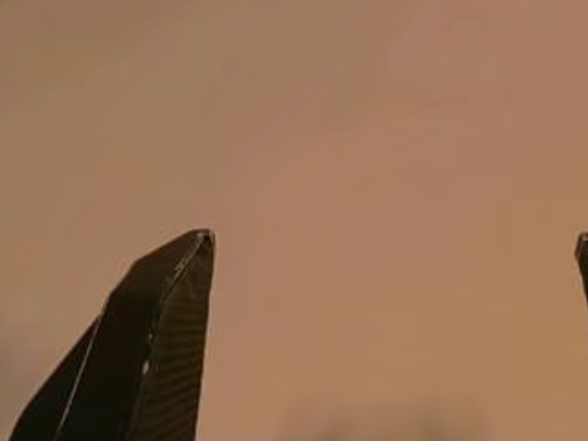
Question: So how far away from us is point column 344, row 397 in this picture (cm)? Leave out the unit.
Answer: 43

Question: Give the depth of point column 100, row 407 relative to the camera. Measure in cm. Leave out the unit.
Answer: 8

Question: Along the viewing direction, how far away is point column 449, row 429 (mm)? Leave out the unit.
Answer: 416

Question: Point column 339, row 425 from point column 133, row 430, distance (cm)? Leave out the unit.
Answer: 36

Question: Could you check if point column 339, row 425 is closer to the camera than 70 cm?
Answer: Yep

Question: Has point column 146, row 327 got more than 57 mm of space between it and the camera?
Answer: Yep

